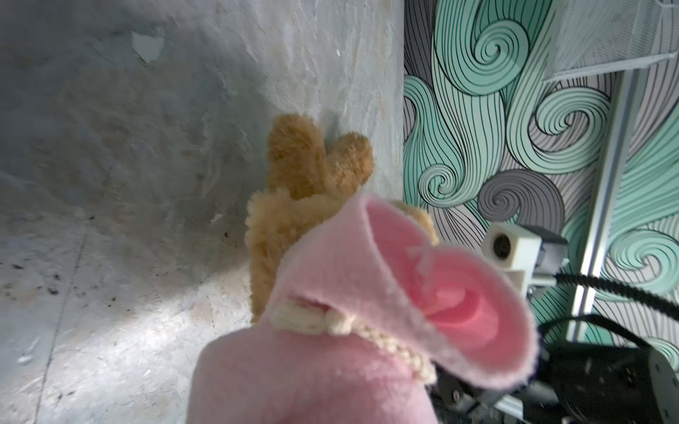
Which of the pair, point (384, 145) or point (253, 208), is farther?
point (384, 145)

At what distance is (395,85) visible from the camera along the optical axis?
54.2 centimetres

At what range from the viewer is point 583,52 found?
430mm

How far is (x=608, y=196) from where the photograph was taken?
0.494 metres

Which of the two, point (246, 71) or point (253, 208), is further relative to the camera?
point (246, 71)

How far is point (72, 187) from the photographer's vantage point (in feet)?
0.413

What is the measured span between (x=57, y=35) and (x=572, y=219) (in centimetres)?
81.9

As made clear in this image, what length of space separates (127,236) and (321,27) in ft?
0.980

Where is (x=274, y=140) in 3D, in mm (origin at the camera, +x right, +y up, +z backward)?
(-47, 56, -186)

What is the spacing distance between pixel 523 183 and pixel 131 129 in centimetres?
73.1

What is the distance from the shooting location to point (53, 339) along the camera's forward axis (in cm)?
12.4

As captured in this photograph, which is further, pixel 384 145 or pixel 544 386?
pixel 384 145

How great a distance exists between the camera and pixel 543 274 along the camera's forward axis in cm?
18.8

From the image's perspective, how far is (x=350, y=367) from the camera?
0.066 m

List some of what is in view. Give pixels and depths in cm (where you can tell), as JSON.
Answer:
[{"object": "cream braided cord", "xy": [389, 345]}, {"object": "black ribbed cable", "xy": [607, 286]}, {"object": "golden-brown curly plush teddy bear", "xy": [290, 220]}, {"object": "clear plastic bin", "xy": [617, 33]}, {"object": "grey stone-look tabletop", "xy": [147, 184], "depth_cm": 15.4}, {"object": "aluminium rail", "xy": [605, 184], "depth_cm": 49.0}]

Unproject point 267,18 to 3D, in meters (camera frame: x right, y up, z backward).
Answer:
(-0.063, 0.177, -0.226)

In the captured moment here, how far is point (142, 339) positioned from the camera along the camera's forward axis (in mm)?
158

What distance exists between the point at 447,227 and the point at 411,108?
333 mm
